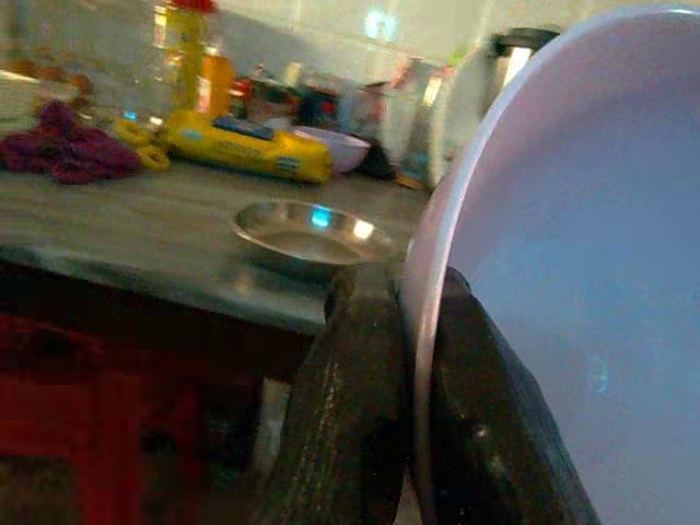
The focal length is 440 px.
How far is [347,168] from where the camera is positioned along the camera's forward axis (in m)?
0.787

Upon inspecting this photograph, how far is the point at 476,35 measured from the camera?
0.860m

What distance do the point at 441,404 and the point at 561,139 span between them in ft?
0.267

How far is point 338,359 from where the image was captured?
60 mm

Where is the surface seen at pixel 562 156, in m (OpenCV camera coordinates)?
(0.055, -0.025, 0.114)

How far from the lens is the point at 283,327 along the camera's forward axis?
1.030 ft

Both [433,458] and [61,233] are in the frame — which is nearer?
[433,458]

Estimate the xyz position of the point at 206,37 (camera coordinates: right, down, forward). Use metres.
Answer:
(-0.270, -0.401, 0.811)

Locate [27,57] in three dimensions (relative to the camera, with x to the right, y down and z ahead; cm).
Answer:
(-64.7, -39.2, 87.5)

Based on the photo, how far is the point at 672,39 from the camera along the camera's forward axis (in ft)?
0.299

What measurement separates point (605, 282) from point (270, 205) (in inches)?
14.29

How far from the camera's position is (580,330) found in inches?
5.13

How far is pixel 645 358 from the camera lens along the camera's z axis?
5.39 inches

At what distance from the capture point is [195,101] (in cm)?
75.4

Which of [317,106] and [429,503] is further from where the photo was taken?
[317,106]

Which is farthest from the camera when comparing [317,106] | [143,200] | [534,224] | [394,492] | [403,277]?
[317,106]

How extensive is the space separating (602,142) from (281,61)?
888 mm

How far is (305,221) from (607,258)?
0.344 m

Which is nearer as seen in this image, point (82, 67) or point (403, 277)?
point (403, 277)

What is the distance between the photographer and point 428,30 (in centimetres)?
86.1

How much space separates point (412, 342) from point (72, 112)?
1.885 ft

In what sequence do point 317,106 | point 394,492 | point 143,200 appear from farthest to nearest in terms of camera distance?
1. point 317,106
2. point 143,200
3. point 394,492

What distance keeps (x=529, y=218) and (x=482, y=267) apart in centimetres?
2.0
